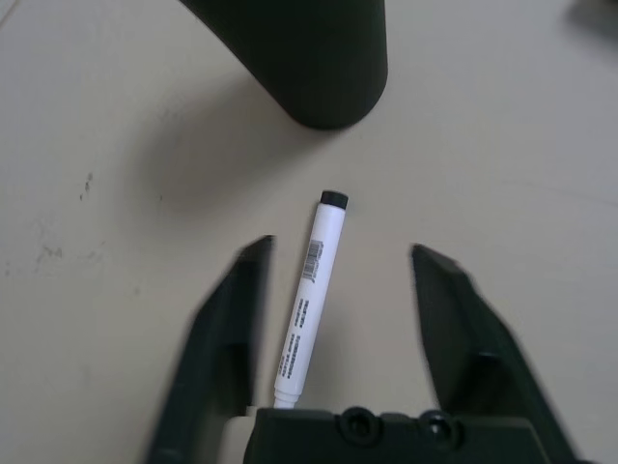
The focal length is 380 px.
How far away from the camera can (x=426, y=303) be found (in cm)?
10.1

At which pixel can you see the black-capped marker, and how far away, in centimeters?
[309, 309], 18.1 centimeters

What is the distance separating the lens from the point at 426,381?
0.17 metres

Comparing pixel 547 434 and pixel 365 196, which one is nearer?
pixel 547 434

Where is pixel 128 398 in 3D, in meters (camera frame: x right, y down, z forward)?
(-0.099, 0.090, 0.206)

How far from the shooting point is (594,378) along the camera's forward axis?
151mm

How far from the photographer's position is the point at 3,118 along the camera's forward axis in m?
0.27

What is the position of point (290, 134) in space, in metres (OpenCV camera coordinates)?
(-0.010, -0.054, 0.207)

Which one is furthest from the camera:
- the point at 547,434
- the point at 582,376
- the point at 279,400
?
the point at 279,400

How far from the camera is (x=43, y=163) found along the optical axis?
25.4 cm

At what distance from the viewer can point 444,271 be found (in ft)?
0.32

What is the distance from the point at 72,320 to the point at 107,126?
0.407ft

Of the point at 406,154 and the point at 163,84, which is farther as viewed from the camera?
the point at 163,84

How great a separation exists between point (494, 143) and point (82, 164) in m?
0.24

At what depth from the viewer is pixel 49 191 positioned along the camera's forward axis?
248mm

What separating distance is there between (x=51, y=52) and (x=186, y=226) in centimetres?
18.0

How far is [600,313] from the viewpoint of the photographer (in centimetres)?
15.4

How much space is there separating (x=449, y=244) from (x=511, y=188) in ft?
0.12
